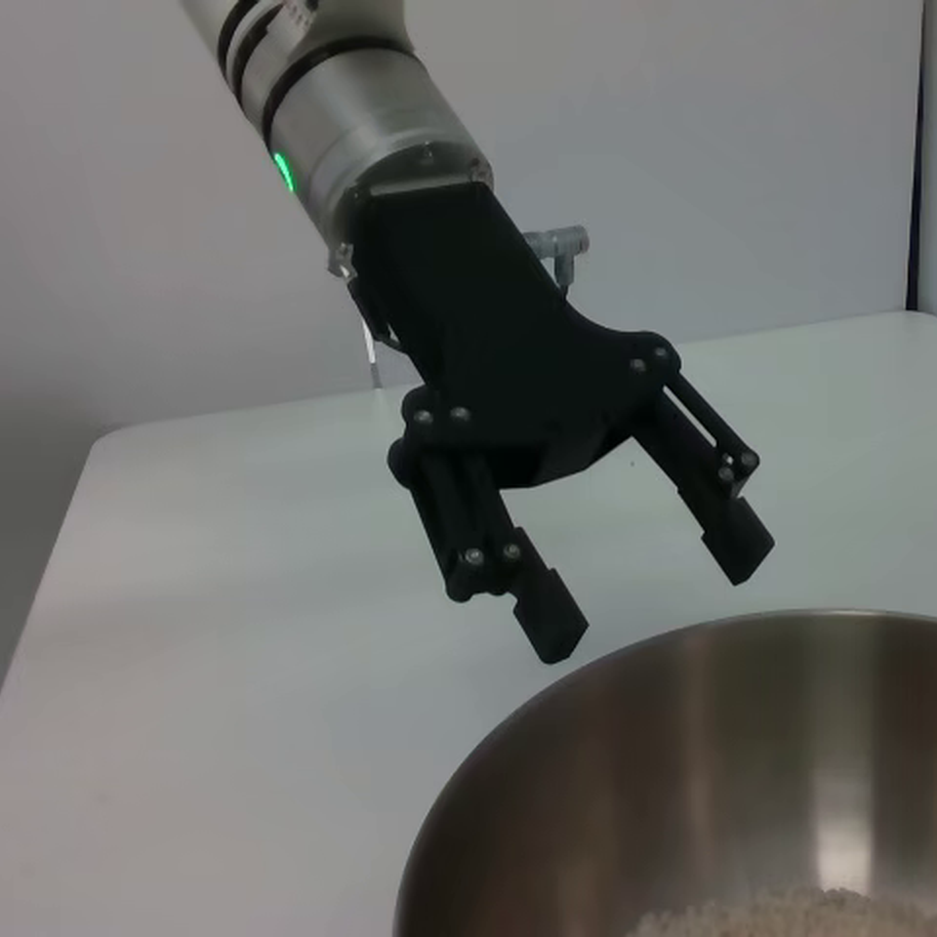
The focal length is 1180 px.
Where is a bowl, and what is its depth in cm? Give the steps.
Pixel: (875, 725)
Edges: (819, 611), (819, 887)
Size in pixels = 887 - 611 = 276 px
True size ≈ 8.8 cm
Distance from the camera = focal length · true size / size in pixels = 1180 · 8.8 / 276 = 37.6 cm
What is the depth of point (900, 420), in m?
0.73
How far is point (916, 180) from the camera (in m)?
0.86
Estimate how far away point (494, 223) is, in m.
0.34
